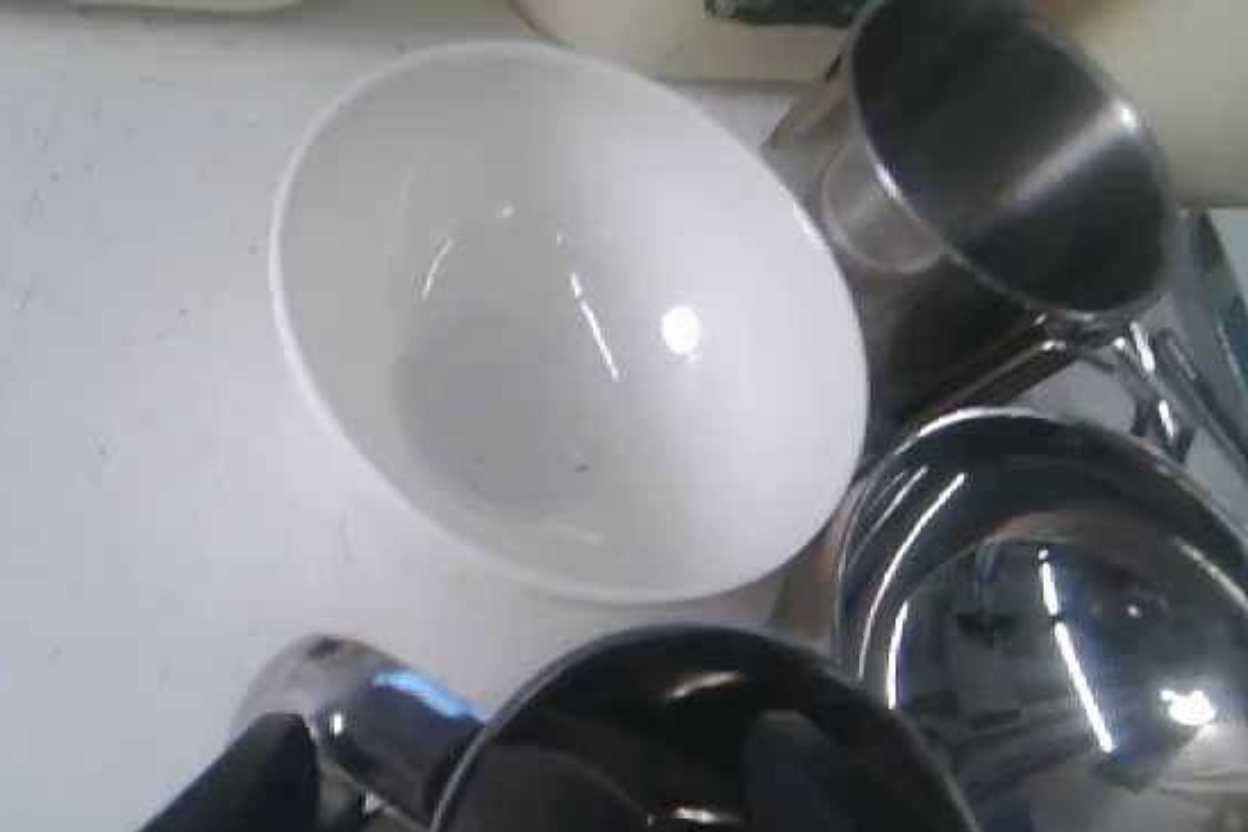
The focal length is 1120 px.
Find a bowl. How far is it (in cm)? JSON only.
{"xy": [562, 312], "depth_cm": 26.3}
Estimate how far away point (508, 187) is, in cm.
24.6
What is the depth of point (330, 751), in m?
0.137
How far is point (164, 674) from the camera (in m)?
0.199
